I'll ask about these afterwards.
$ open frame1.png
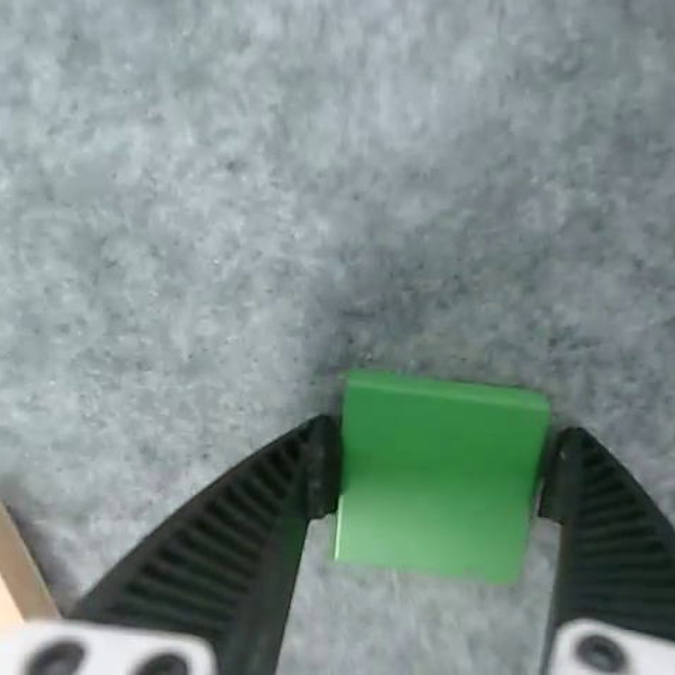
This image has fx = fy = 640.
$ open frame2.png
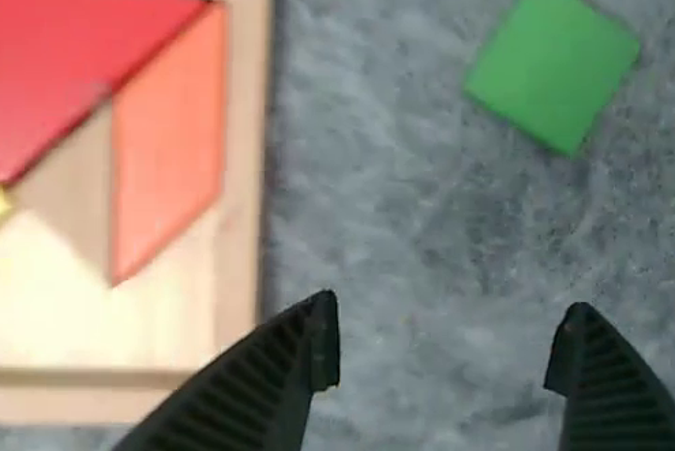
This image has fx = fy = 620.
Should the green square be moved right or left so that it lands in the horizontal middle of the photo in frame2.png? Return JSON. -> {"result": "left"}
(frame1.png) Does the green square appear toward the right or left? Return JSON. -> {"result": "right"}
